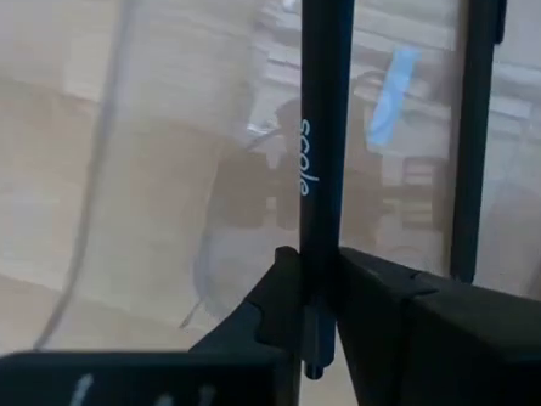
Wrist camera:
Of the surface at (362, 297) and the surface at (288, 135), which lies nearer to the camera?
the surface at (362, 297)
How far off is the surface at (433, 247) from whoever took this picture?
about 16.7 cm
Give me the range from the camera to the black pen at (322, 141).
about 8.4 cm
